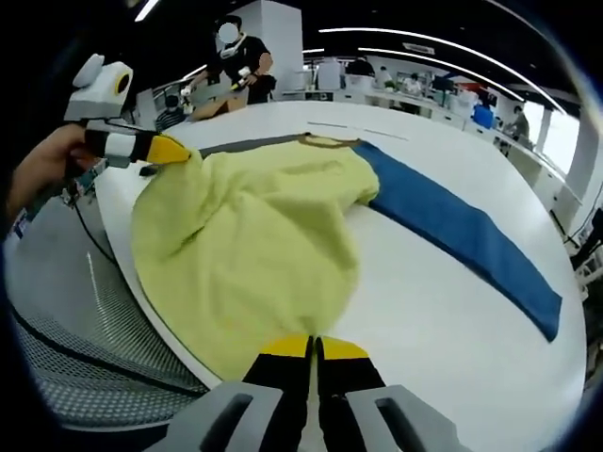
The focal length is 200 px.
### Now find how far the spot at pixel [473, 232] is from the spot at pixel [191, 144]. Use cm.
Around 73.9cm.

### Work out how far the spot at pixel [235, 90] is from the spot at pixel [187, 247]. Use cm.
About 149.6cm.

### how far away is the spot at pixel [191, 144] from the camera in this shot
Use cm.
The camera is 51.5cm from the spot at pixel [191, 144].

### Estimate the distance from the camera to the spot at pixel [187, 247]. Use cm.
Roughly 17.7cm from the viewpoint.

### Could you estimate how far the spot at pixel [318, 344] is from the camera in cm?
Maybe 9.6cm.

### Who is nearer to the camera, the spot at pixel [334, 165] or the spot at pixel [473, 232]?
The spot at pixel [473, 232], by the look of it.

